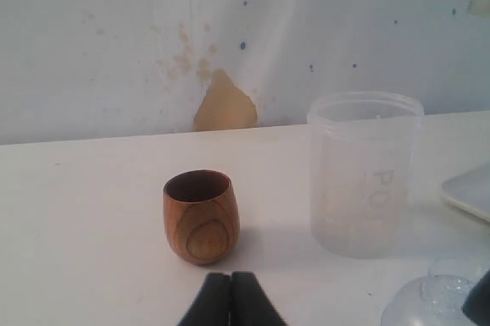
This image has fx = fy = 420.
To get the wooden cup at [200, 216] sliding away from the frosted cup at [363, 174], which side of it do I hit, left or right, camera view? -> right
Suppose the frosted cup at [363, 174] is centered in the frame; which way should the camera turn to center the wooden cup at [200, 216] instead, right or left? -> left
